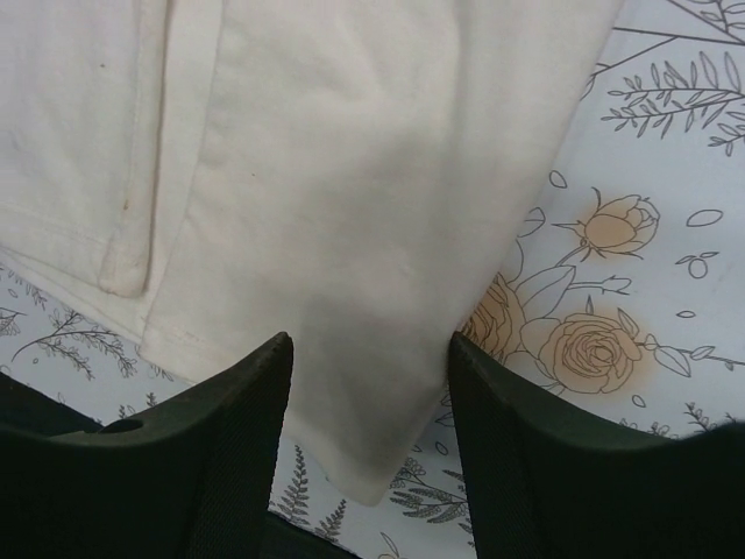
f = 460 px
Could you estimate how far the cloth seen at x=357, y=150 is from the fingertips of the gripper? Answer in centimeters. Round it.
6 centimetres.
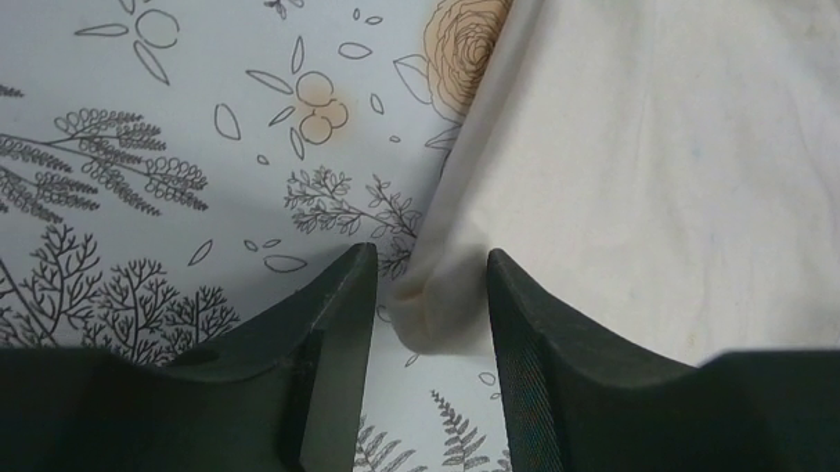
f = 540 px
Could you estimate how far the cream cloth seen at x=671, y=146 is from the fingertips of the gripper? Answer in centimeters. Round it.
11 centimetres.
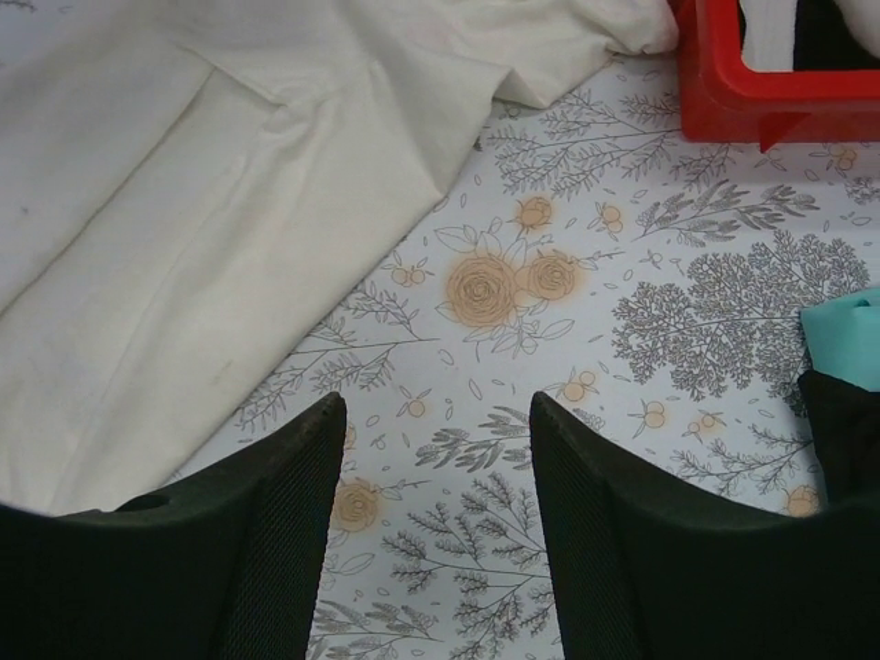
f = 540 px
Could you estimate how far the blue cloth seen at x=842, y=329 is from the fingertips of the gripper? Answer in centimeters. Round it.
25 centimetres.
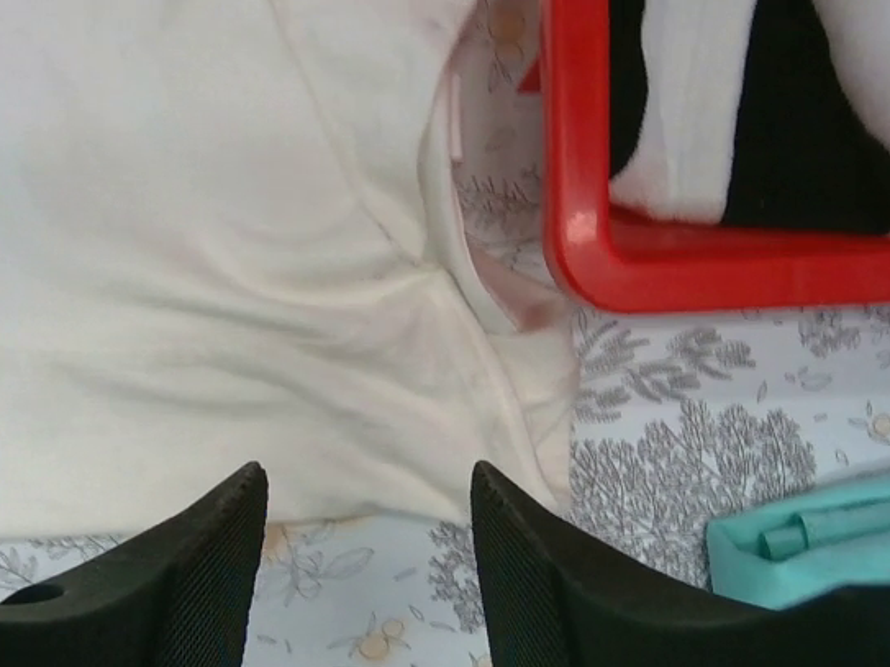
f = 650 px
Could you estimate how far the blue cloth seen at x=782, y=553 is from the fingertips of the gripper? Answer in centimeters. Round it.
18 centimetres.
